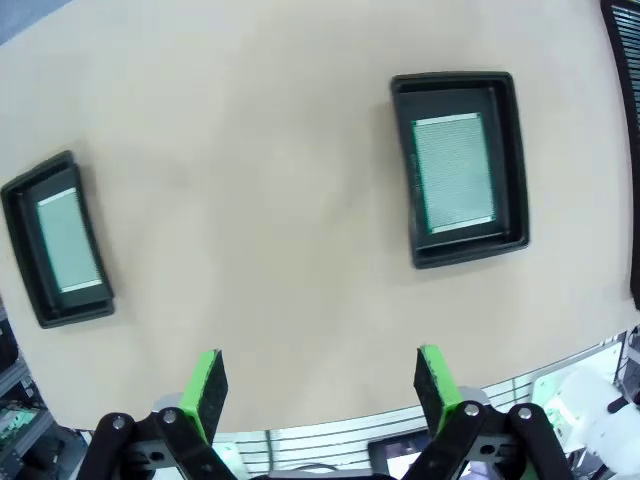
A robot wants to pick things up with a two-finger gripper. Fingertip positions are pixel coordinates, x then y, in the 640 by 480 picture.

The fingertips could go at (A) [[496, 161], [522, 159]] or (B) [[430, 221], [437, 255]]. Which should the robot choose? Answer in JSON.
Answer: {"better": "A", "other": "too_narrow"}

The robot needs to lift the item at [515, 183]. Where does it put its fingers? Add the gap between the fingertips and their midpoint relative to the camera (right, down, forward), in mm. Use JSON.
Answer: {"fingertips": [[487, 155], [529, 156]], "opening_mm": 57, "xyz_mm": [207, -97, 350]}

